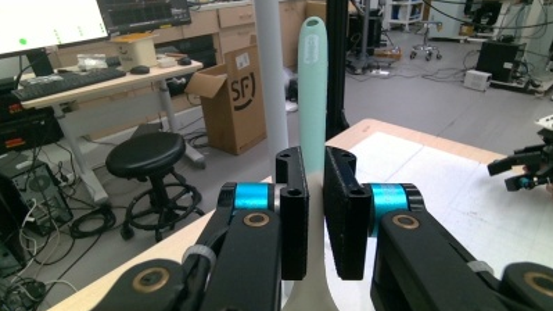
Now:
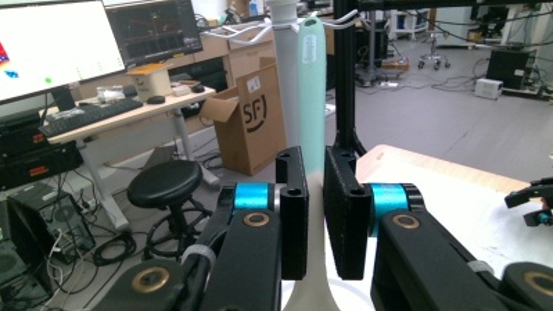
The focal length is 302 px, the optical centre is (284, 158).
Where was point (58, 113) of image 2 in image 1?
[34, 78]
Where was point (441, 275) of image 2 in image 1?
on the gripper
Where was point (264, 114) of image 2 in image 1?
[252, 93]
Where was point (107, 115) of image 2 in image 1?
[87, 83]
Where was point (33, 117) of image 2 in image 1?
[9, 85]
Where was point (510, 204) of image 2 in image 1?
[492, 172]
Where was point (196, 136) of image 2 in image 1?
[182, 115]
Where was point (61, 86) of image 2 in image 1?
[37, 49]
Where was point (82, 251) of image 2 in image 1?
[58, 224]
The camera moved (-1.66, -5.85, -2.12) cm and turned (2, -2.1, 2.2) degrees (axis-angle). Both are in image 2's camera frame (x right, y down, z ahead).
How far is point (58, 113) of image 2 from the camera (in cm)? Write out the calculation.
Same point in image 1: (34, 78)
Lens distortion: small
Without the rotation = (34, 78) rotated by (-2, 2.1, -2.2) degrees = (51, 100)
Shift in y = 100 - 113 = -13 px
Pixels from centre = 100 - 158 = -58 px
Depth = (focal length * move down - pixels from centre * move ahead) / shift = (302 * (-5.85) - (-58) * (-2.12)) / (-13) = (-1766.7 - 122.96) / (-13) = -1889.66 / (-13) = 145.4 cm
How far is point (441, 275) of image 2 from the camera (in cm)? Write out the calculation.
Same point in image 1: it moves with the camera, so can't triangulate
Depth by eye: about 5.3 cm
